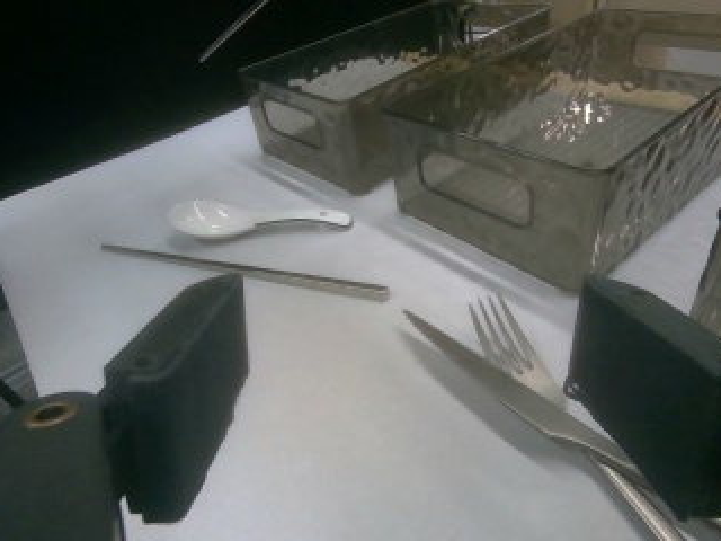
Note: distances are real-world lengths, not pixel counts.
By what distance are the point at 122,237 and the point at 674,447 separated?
398 millimetres

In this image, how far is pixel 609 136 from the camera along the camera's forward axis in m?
0.394

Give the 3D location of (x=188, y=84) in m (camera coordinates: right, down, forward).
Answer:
(-0.388, -0.419, 1.103)

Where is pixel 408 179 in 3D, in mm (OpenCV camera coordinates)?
(32, -61, 328)

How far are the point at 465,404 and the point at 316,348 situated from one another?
0.085 meters

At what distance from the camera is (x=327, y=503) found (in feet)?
0.646

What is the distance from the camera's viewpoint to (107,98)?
3.360 feet

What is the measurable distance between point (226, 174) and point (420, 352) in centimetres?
28.0

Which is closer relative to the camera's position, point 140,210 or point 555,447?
point 555,447

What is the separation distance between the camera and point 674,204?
0.961 ft

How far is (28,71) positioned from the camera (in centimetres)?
93.5

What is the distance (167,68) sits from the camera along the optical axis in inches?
41.95

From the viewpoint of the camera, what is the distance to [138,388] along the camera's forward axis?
6.5cm

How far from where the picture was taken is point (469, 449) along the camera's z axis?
0.206 m

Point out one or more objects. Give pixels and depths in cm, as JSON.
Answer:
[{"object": "fork", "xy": [505, 330], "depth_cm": 25.3}]

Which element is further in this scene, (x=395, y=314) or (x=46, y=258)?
(x=46, y=258)

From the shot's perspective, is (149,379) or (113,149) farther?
(113,149)

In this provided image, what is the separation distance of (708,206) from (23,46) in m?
1.113
